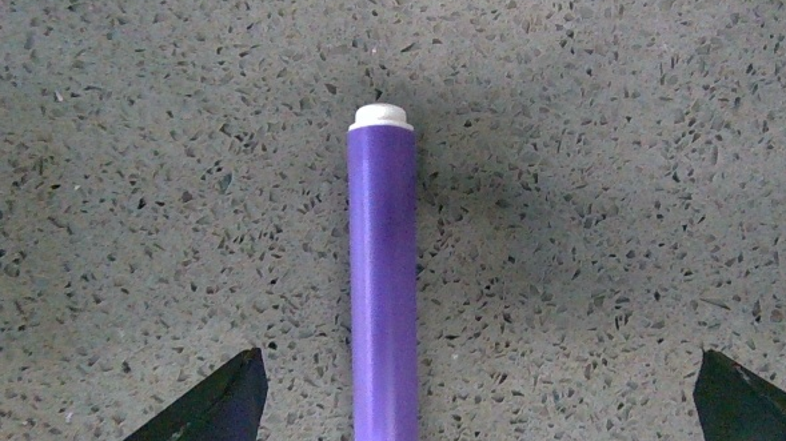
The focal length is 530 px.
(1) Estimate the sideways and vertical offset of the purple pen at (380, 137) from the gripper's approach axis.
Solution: left: 1.9 centimeters, up: 3.3 centimeters
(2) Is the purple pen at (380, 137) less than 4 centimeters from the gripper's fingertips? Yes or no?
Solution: no
